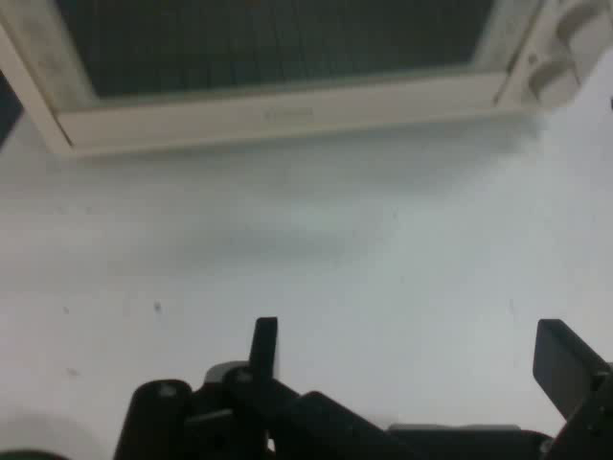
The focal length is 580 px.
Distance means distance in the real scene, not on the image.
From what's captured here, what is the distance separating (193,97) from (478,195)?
26.9cm

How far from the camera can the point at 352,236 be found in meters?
0.514

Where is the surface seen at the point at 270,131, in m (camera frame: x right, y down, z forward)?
(-0.032, -0.084, 0.499)

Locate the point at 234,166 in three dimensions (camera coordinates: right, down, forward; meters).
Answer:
(-0.069, -0.060, 0.547)

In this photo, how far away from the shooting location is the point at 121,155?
546 mm

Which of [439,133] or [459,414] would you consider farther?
[439,133]

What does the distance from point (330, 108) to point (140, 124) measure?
156 mm

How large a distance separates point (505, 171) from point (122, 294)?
0.363m

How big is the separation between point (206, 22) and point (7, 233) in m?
0.262

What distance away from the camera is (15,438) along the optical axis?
0.430 m

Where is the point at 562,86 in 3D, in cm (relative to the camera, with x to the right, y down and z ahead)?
(21.2, -11.8, 48.5)

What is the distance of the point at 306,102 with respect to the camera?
1.545 feet

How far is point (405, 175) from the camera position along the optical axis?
547 mm

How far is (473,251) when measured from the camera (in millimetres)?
508

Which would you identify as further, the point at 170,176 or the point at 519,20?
the point at 170,176

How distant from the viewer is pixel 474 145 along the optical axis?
0.562 m

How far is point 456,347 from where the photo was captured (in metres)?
0.469

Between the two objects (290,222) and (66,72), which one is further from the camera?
(290,222)

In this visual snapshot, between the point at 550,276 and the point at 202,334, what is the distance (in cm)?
29.7

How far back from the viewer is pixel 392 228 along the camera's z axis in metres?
0.518

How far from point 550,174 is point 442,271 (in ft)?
0.489
